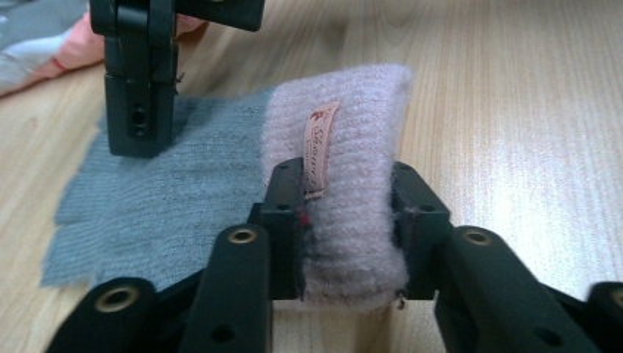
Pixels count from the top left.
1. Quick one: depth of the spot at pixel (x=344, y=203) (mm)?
90 millimeters
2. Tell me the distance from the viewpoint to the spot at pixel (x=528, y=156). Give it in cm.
12.4 centimeters
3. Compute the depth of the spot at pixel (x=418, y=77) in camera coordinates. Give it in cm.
15.6 centimeters
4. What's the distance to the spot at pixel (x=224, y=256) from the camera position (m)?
0.064 meters
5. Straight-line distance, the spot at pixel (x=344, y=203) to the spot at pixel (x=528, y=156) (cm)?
8.4 centimeters
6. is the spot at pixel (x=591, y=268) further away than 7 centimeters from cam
yes
